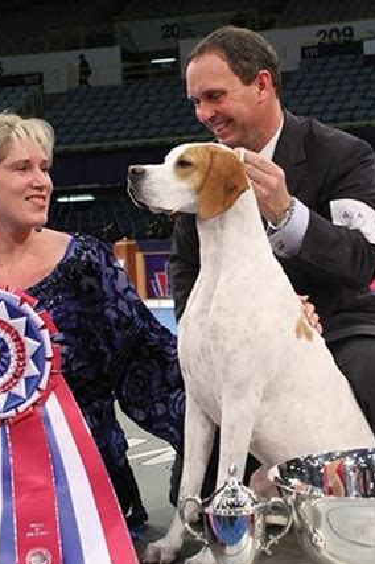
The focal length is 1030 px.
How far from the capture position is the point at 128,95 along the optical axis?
832 inches

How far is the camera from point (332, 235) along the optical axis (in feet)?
7.91

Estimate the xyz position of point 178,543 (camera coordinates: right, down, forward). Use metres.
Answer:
(-0.02, 0.61, 2.40)

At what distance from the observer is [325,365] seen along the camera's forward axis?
225 centimetres

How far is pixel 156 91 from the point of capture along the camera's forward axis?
20907 millimetres

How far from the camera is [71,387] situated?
2492 mm

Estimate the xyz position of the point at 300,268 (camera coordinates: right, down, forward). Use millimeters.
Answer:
(289, -34, 2639)

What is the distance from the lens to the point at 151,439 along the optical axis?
4376 millimetres

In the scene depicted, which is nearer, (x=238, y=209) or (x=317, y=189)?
(x=238, y=209)

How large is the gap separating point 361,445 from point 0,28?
970 inches

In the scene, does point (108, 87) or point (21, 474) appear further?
point (108, 87)

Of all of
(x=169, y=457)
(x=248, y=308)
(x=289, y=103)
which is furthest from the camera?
(x=289, y=103)

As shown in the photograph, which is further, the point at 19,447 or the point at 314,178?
the point at 314,178

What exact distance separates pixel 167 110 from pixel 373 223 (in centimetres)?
1768

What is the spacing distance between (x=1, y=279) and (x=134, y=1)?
23.5 metres

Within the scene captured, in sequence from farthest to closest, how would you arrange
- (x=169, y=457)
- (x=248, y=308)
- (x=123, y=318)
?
(x=169, y=457) > (x=123, y=318) > (x=248, y=308)

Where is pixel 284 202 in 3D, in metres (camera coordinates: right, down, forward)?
(0.22, -0.18, 2.28)

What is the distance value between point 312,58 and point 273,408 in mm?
18965

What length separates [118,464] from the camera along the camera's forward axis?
2604 mm

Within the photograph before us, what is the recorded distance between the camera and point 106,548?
2156 mm

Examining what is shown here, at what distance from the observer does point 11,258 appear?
8.19ft

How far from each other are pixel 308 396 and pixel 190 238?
64cm

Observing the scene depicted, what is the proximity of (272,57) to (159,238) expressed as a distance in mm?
12933
